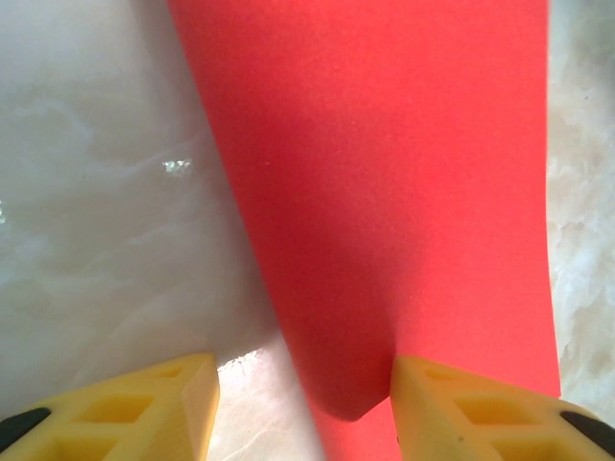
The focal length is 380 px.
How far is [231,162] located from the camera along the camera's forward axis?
0.084 metres

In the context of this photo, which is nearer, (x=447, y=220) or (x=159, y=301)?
(x=159, y=301)

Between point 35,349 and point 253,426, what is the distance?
0.191 ft

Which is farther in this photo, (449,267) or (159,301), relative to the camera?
(449,267)

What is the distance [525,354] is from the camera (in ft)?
0.514

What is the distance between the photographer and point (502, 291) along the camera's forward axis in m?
0.140

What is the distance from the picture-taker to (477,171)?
0.399ft

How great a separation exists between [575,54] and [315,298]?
137 mm

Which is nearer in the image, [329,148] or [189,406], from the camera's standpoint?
[189,406]

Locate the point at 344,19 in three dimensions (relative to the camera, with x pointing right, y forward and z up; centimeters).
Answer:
(1.0, 8.8, 5.0)

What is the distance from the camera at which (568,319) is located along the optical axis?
0.178 m

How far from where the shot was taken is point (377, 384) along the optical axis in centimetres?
10.9

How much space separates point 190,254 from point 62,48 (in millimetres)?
47

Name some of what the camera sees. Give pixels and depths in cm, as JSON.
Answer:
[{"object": "sheet", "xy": [384, 192], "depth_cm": 10.4}]

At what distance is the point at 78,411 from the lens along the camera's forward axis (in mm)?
63

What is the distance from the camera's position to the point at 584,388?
0.664ft

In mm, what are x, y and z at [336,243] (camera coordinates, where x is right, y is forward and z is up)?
(9, 99, -3)

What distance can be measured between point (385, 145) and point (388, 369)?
6.5cm
